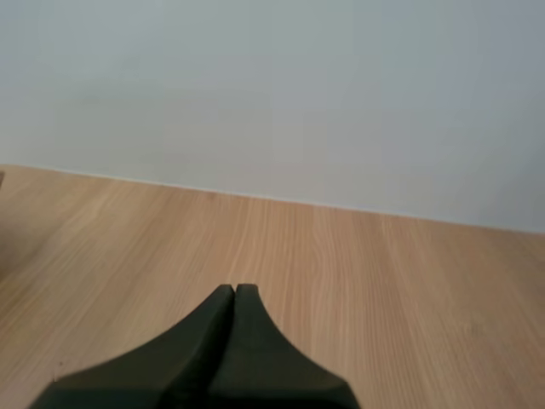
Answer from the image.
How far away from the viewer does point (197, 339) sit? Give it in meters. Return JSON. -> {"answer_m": 0.072}
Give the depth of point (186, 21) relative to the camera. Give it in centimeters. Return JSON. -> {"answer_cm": 32.1}
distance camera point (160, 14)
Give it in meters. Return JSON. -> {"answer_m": 0.319}
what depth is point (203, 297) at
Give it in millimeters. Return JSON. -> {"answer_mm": 287}
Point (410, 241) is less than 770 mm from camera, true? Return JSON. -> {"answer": true}
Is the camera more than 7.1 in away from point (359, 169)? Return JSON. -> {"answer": true}
